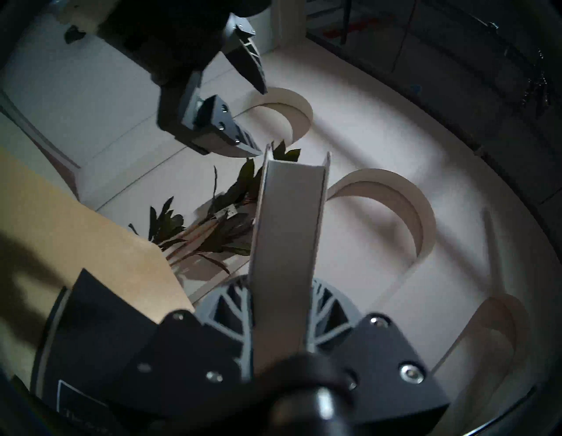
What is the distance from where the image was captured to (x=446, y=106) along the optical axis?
2.083 m

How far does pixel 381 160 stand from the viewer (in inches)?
63.68

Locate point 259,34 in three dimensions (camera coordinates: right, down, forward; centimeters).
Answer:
(-18.5, -184.4, 191.6)

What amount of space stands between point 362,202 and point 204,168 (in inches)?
54.50

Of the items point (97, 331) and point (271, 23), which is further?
point (271, 23)

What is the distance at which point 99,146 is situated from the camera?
5.968ft

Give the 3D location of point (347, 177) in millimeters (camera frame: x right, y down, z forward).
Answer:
(534, -308, 1618)

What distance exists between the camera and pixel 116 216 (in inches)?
68.33

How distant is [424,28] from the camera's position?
88.43 inches

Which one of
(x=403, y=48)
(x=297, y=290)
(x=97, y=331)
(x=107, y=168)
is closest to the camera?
(x=297, y=290)

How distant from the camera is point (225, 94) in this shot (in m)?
2.017

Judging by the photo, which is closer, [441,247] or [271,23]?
[441,247]

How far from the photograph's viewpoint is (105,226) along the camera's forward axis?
1.290 ft

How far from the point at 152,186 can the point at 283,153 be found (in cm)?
132.1

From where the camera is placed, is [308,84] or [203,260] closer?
[203,260]

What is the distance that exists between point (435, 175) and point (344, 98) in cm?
106.0

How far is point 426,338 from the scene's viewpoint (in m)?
1.120

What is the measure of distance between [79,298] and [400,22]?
4407 millimetres

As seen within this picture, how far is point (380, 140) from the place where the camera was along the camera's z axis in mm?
1690

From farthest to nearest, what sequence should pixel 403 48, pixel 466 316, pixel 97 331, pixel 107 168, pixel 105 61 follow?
pixel 403 48
pixel 107 168
pixel 105 61
pixel 466 316
pixel 97 331

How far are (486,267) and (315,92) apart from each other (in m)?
2.027

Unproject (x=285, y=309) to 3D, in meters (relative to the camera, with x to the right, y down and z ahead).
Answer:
(0.004, 0.043, 0.098)

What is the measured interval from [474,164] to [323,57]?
1890 millimetres
